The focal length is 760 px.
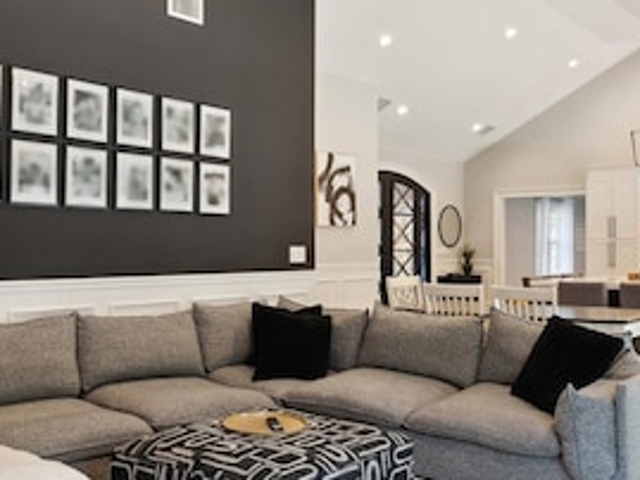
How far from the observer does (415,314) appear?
477cm

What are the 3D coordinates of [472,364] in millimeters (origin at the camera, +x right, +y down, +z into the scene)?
(879, 715, 4334)

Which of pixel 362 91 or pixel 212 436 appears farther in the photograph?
pixel 362 91

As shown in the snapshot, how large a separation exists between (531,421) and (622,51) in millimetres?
8367

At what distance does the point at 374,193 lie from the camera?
8.07 metres

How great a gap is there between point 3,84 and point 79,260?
3.55 ft

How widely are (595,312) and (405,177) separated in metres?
5.98

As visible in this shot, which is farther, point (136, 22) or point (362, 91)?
point (362, 91)

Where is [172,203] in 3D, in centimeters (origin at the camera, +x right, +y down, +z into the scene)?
(-98, -25, 509)

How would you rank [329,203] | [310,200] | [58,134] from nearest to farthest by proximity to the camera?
[58,134]
[310,200]
[329,203]

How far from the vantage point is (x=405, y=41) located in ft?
25.9

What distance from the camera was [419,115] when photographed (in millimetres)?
9628

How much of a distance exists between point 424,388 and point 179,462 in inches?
66.3

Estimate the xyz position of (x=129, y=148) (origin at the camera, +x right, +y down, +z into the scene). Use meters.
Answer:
(-1.20, -0.58, 4.84)

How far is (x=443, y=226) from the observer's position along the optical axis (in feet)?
37.5

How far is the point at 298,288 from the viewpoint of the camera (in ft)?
19.8

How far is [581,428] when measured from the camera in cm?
328

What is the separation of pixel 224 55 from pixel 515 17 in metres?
4.19

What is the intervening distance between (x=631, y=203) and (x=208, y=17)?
23.8 ft

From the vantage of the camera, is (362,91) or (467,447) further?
(362,91)

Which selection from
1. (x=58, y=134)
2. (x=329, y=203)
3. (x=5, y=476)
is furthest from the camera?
(x=329, y=203)

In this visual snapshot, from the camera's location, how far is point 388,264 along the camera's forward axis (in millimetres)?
10640

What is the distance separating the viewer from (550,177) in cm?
1131
